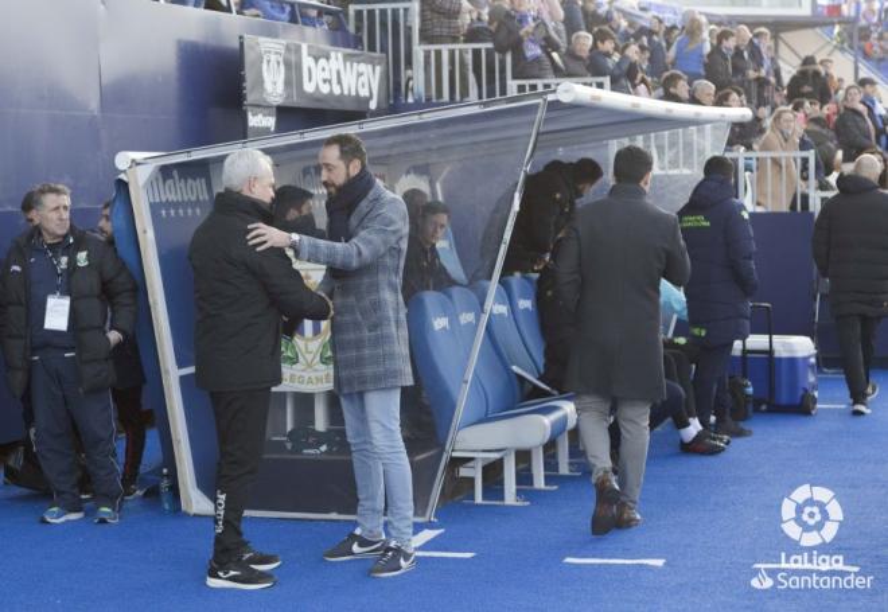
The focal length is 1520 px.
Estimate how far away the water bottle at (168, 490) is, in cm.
789.1
